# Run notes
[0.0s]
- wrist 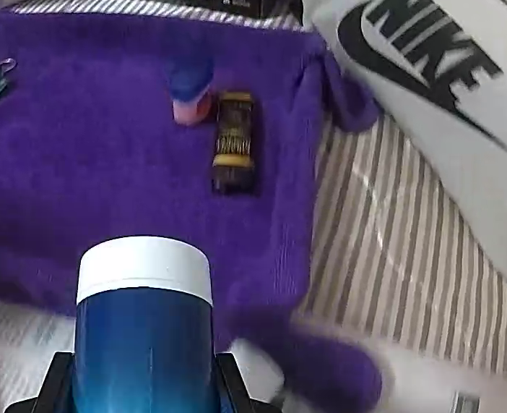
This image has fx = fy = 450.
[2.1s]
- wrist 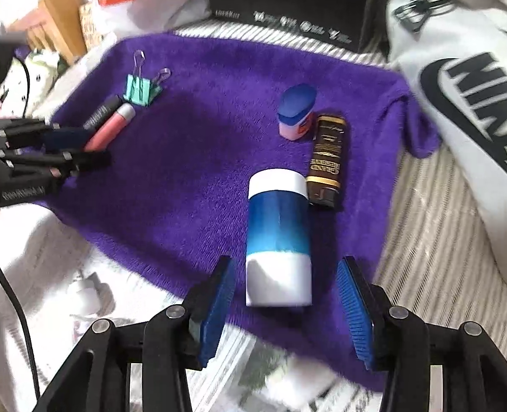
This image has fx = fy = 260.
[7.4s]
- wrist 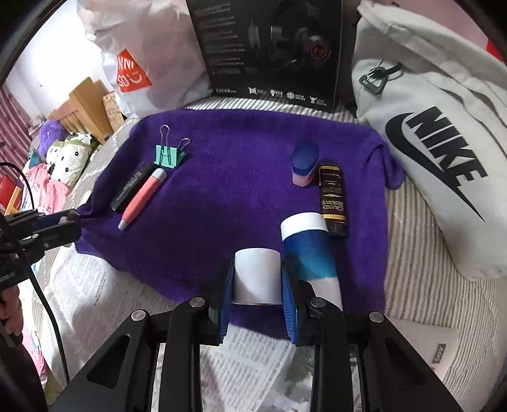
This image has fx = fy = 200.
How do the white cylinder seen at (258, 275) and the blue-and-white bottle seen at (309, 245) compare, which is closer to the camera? white cylinder
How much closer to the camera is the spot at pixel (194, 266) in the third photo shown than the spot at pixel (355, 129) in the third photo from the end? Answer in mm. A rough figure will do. 126
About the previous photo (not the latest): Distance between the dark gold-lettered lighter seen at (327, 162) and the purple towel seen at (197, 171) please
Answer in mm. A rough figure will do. 97
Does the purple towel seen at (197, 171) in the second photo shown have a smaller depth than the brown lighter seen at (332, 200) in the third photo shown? No.
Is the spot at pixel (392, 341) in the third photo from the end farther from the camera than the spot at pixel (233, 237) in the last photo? Yes.
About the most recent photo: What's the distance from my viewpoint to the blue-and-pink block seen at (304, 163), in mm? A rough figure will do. 161
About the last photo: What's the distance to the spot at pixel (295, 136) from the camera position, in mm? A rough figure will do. 204
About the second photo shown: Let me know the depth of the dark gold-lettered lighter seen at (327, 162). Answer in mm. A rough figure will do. 172
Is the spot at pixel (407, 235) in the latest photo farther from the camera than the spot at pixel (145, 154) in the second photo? No.
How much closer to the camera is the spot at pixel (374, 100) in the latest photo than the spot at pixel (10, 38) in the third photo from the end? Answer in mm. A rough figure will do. 135
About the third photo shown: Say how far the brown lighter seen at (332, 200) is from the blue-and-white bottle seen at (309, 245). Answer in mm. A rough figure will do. 62
